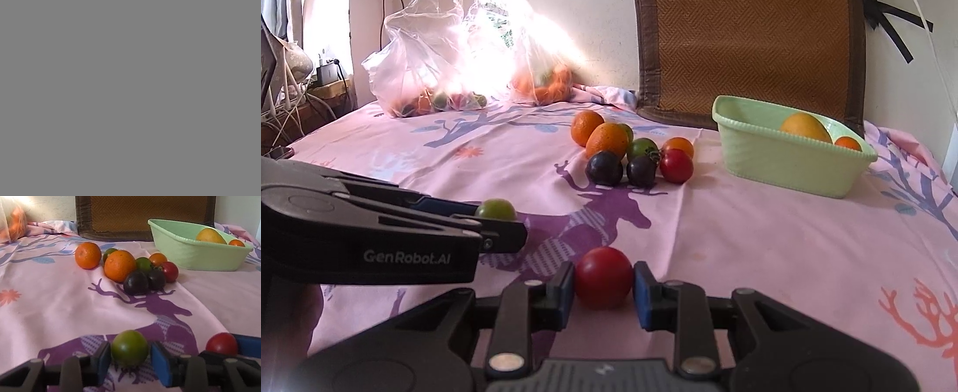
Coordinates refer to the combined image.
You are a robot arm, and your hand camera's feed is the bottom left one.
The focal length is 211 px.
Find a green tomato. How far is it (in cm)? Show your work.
Pixel: (130, 348)
Edge pixels: (130, 329), (130, 369)
Size in the image = 369 - 329 = 40 px
True size ≈ 2.9 cm
Distance from the camera = focal length × true size / size in the image = 211 × 2.9 / 40 = 15.3 cm
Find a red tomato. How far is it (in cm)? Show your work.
Pixel: (171, 271)
Edge pixels: (167, 261), (174, 281)
Size in the image = √((174 - 167)² + (281 - 261)²) = 21 px
True size ≈ 2.9 cm
Distance from the camera = focal length × true size / size in the image = 211 × 2.9 / 21 = 29.1 cm
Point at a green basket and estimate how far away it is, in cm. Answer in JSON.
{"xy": [199, 253], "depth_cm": 31.2}
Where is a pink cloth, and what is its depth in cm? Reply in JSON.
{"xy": [16, 315], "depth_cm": 18.4}
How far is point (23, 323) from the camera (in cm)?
17.7
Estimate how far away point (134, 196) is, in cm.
48.1
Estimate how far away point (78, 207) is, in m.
0.467
